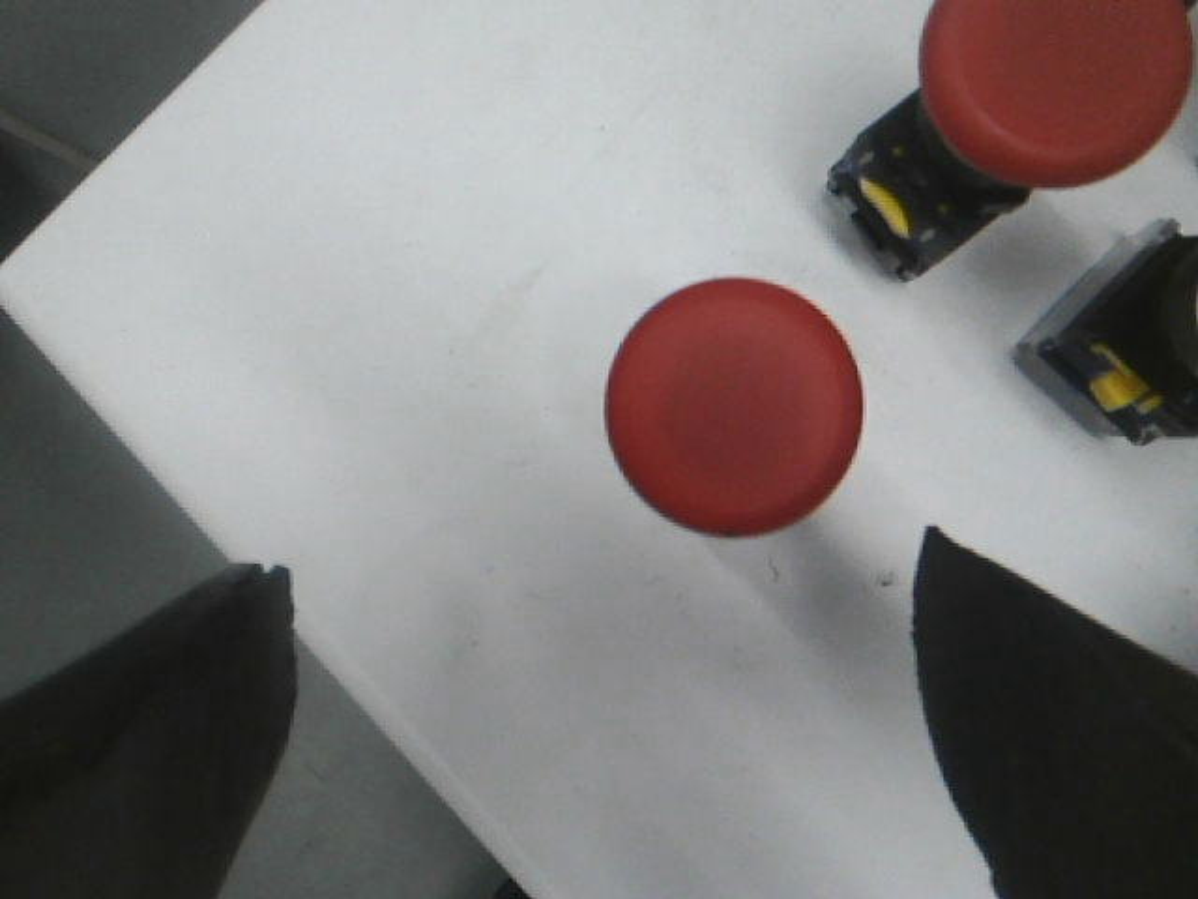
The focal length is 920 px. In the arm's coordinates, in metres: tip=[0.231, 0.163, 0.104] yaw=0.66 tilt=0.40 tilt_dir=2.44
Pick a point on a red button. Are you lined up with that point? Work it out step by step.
Red button: pixel (734, 384)
Where the gripper would land: (623, 571)
Offset right in the image ≈ 0.018 m
Offset up in the image ≈ 0.039 m
Image right, in the arm's axes = (cos(yaw), sin(yaw)) = (cos(0.66), sin(0.66)) = (0.790, 0.613)
Image up, in the arm's axes = (-sin(yaw), cos(yaw)) = (-0.613, 0.790)
Move = offset right × image right + offset up × image up = 0.018 × (0.790, 0.613) + 0.039 × (-0.613, 0.790) = (-0.010, 0.042) m
Goal = tip + move = (0.231, 0.163) + (-0.010, 0.042) = (0.221, 0.205) m
Distance to move = √((-0.010)² + 0.042²) = 0.043 m
Lined up (within 0.02 m)? 0.043 ≥ 0.02, so no
